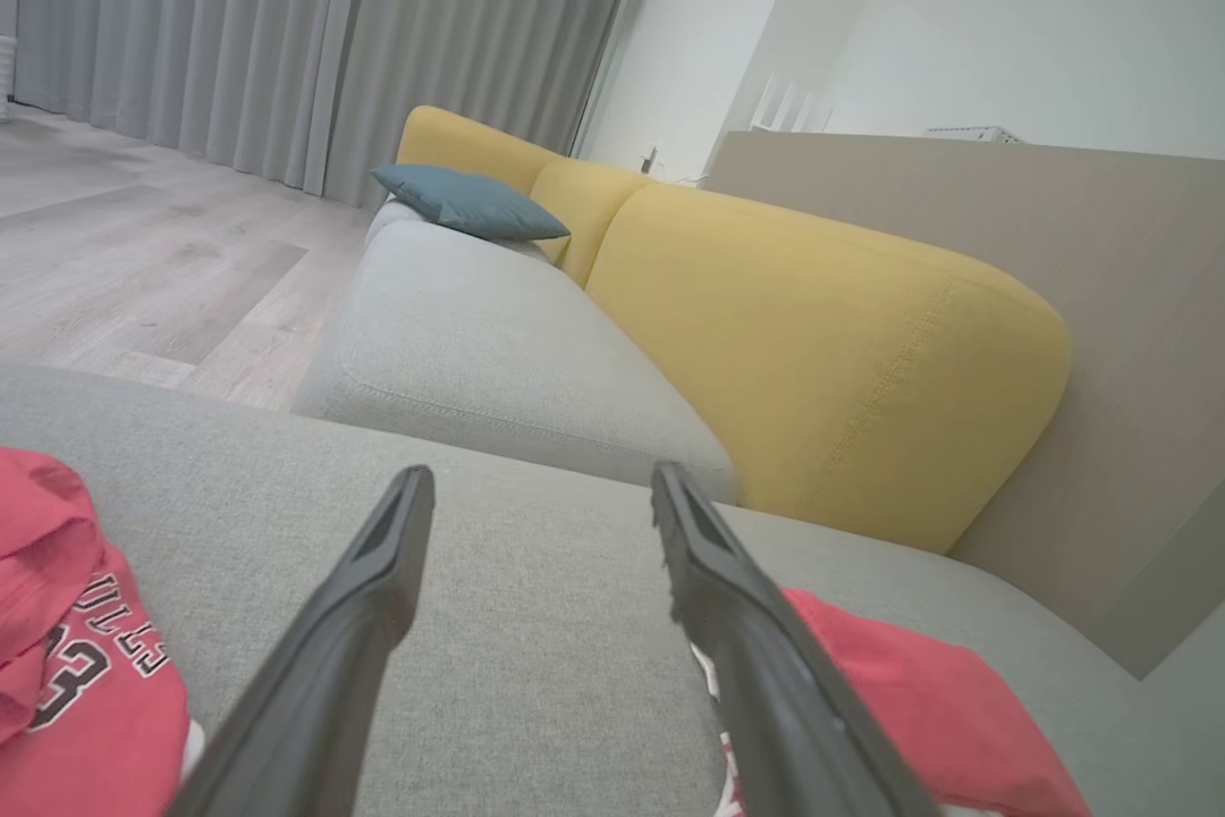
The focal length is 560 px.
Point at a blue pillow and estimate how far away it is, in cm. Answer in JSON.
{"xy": [465, 202], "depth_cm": 158.7}
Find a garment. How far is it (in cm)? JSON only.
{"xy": [11, 716], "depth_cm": 15.2}
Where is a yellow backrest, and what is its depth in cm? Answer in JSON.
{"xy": [863, 355], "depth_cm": 65.6}
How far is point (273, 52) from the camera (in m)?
2.961
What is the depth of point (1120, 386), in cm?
65.3
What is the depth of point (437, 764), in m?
0.210
